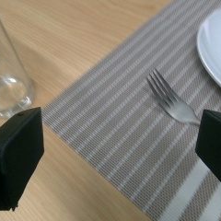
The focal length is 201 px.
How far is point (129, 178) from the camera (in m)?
0.17
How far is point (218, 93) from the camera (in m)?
0.21
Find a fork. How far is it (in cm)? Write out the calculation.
Location: (169, 98)
Endpoints: (148, 76), (190, 122)
Apparent span = sqrt((190 - 148)^2 + (122 - 76)^2) = 62 px
Actual span: about 7.0 cm
Distance from the camera = focal length * actual span / apparent span = 201 * 7.0 / 62 = 22.7 cm
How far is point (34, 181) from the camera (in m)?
0.18
